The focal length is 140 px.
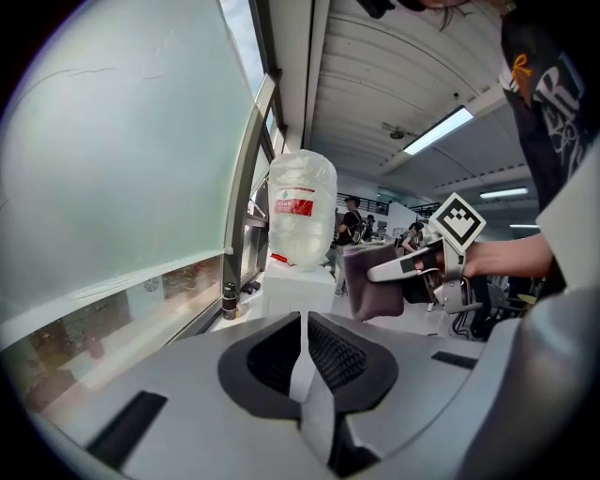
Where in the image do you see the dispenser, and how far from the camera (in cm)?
(295,291), 50.2 cm

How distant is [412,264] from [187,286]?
100.9cm

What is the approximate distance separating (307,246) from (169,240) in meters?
0.583

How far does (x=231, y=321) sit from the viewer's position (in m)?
0.794

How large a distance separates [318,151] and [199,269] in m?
3.204

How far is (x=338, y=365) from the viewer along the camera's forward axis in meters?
0.068

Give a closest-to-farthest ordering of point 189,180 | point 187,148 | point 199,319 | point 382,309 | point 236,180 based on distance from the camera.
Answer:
1. point 382,309
2. point 187,148
3. point 189,180
4. point 199,319
5. point 236,180

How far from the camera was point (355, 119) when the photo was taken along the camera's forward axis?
172.4 centimetres

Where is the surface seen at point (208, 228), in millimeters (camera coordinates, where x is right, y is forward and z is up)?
(-556, 756, 83)

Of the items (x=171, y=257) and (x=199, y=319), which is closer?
(x=171, y=257)

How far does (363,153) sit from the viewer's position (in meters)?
2.615

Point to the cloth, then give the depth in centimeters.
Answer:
(369,286), 20.3 centimeters

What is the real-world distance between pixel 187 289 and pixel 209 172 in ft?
2.274

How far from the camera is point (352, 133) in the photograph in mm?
2081

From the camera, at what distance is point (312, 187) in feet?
1.631

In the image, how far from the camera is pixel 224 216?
2.998ft

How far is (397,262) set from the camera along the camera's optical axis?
18.5cm

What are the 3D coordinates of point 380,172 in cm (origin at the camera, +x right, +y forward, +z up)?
(190.0, 298.4, 170.8)

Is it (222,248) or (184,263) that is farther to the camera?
(222,248)
